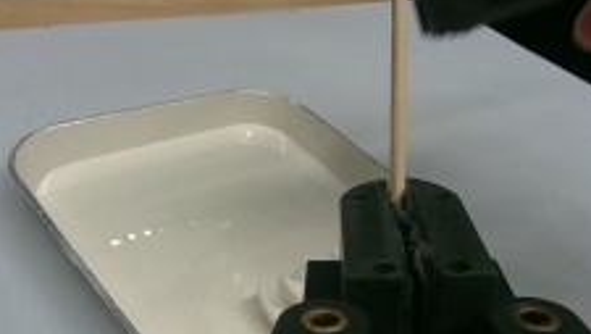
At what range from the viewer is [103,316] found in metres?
0.204

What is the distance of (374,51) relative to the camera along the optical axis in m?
0.457

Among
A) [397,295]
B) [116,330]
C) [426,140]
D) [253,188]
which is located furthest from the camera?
[426,140]

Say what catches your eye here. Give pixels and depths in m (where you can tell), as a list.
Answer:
- thin wooden skewer (395, 53)
- shallow white tray (179, 211): 0.256 m

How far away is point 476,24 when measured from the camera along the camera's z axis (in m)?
0.171

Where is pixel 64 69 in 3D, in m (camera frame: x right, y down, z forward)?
(-0.129, -0.054, 0.335)

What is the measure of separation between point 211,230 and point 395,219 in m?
0.177

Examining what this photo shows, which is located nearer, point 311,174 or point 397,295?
point 397,295

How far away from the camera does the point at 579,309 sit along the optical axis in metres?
0.257

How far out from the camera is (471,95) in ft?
1.410

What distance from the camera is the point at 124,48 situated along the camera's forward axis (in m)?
0.372

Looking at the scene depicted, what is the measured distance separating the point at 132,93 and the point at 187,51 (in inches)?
2.69

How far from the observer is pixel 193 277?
225mm

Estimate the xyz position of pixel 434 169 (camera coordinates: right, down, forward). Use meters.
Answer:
(0.083, 0.002, 0.333)

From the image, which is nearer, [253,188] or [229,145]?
[253,188]

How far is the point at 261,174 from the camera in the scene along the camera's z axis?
29.1 cm

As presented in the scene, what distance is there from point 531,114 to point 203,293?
31.4cm
